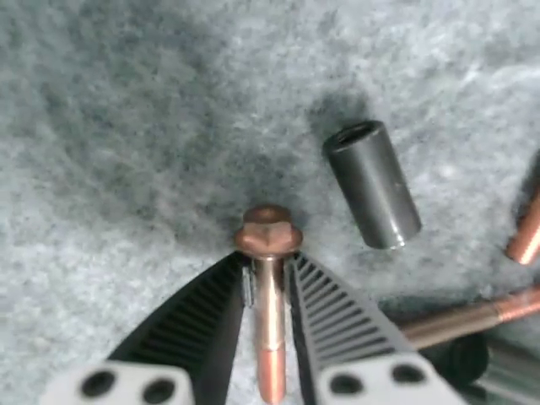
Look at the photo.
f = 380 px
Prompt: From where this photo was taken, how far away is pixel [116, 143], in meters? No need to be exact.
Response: Looks like 0.11 m.

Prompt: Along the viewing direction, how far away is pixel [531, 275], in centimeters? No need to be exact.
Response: I'd say 13 cm.

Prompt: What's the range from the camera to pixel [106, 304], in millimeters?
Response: Pixel [106, 304] sits about 124 mm away.

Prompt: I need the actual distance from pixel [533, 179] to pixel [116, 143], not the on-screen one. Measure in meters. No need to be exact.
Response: About 0.13 m apart.

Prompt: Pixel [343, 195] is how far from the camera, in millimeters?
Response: About 113 mm.

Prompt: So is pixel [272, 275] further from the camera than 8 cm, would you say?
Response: Yes

